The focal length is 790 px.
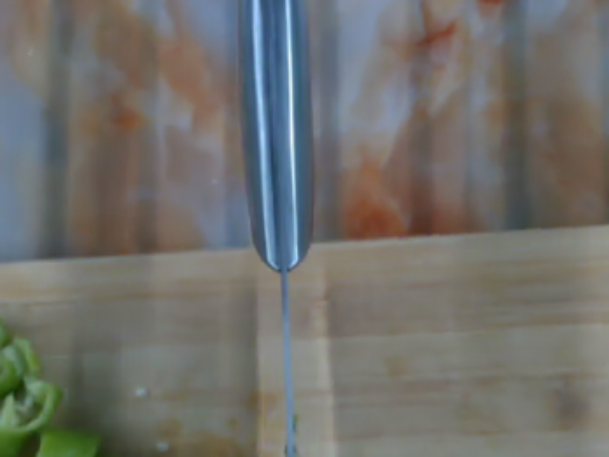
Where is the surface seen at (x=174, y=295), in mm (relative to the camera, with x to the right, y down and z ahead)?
(-54, 27, 325)

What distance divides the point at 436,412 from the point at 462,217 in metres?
0.083

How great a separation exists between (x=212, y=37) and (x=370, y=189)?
0.099 m

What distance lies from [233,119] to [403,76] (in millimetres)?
77

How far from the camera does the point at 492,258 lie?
0.319 meters

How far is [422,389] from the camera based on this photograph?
1.026 ft

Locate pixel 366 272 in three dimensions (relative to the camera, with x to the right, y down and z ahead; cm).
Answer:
(2.5, 1.8, 32.1)

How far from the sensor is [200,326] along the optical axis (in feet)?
1.057

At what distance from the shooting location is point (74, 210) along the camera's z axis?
35.0 cm

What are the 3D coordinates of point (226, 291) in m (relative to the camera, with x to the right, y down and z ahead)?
(-0.032, 0.026, 0.324)

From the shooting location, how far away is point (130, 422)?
1.043 feet

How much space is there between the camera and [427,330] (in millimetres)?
316

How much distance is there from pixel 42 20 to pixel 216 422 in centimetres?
19.8

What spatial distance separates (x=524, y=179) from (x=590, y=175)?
1.09 inches

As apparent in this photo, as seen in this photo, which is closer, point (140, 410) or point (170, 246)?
point (140, 410)

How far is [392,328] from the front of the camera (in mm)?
317

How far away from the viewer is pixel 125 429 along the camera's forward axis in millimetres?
317

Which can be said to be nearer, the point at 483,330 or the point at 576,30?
the point at 483,330

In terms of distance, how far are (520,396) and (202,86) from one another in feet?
0.621

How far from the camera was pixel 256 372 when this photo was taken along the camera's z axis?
31.8 centimetres

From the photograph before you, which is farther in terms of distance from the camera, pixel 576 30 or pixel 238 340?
pixel 576 30
